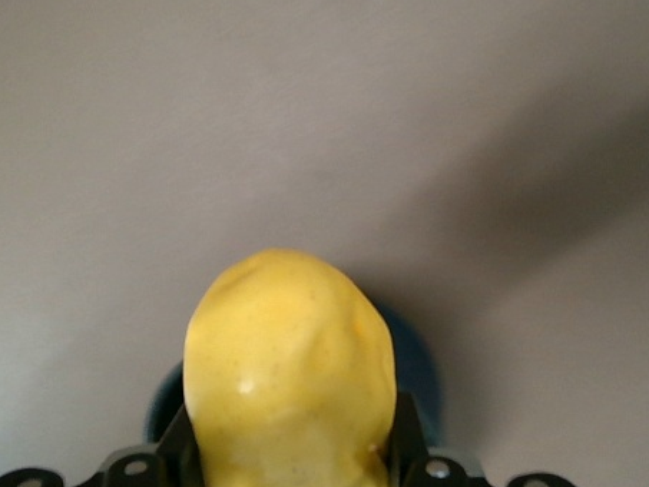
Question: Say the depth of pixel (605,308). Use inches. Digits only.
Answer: 12.6

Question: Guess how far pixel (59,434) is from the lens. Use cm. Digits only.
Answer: 44.6

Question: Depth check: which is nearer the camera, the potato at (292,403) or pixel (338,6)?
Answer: potato at (292,403)

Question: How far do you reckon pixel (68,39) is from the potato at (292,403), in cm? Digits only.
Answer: 31.0

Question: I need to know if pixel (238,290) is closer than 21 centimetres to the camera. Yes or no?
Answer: Yes.

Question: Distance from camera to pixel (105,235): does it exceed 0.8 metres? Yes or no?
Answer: No.

